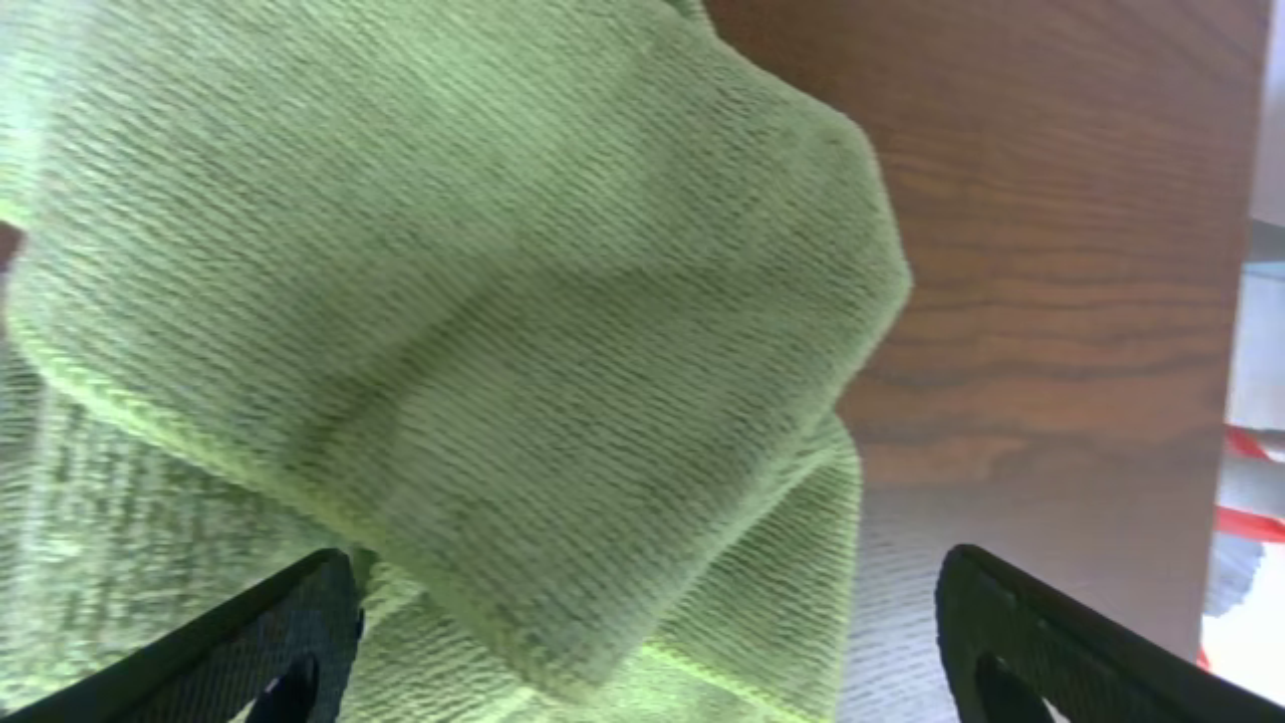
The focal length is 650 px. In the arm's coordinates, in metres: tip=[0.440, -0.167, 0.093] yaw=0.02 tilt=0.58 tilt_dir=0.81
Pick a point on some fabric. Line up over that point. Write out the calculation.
Fabric: at (462, 280)
Spot straight below the gripper: (622, 586)
Error right in the picture ≈ -0.020 m
Error up in the picture ≈ 0.047 m
Picture right, in the arm's axes = (cos(yaw), sin(yaw)) = (cos(0.02), sin(0.02)) = (1.000, 0.020)
Picture up, in the arm's axes = (-sin(yaw), cos(yaw)) = (-0.020, 1.000)
Move = error right × picture right + error up × picture up = -0.020 × (1.000, 0.020) + 0.047 × (-0.020, 1.000) = (-0.021, 0.047) m
New position = tip + move = (0.440, -0.167) + (-0.021, 0.047) = (0.419, -0.120) m
Distance to move = √((-0.021)² + 0.047²) = 0.051 m
Lined up before the move (within 0.02 m)? 0.051 ≥ 0.02, so no
